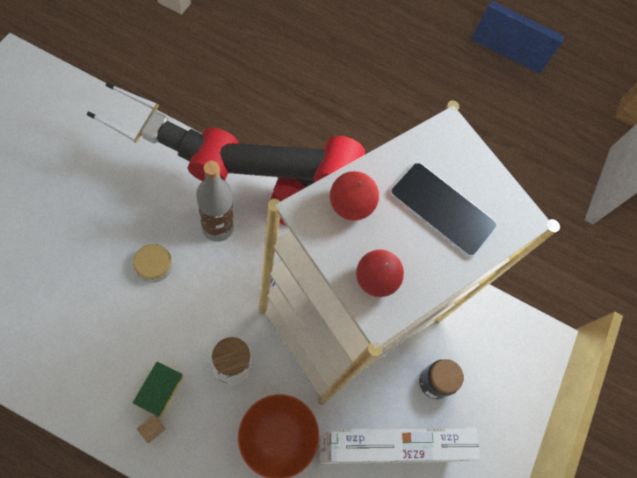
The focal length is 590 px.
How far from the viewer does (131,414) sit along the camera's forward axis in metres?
1.260

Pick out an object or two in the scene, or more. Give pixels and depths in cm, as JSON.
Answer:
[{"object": "sponge", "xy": [158, 389], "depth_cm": 125.7}, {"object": "box", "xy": [398, 445], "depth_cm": 111.5}, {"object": "jar", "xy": [441, 379], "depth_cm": 126.9}]

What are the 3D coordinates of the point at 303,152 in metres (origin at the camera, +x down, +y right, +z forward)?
(-0.181, -0.031, 1.232)

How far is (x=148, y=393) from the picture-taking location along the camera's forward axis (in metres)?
1.253

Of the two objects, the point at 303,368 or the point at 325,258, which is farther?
the point at 303,368

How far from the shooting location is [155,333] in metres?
1.329

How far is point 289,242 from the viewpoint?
97.7 centimetres

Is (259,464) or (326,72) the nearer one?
(259,464)

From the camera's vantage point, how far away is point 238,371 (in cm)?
118.5

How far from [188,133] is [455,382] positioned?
0.789 m

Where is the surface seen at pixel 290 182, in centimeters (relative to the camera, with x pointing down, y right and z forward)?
(-12.4, -6.1, 128.8)

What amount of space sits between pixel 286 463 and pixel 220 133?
71.6cm

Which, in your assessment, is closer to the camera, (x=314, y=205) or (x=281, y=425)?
(x=314, y=205)

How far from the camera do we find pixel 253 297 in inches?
54.55

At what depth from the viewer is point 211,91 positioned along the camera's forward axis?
2.388 meters

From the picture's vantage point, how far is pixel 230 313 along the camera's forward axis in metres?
1.365

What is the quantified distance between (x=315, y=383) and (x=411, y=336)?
25.2 cm

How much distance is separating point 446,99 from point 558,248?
774 mm
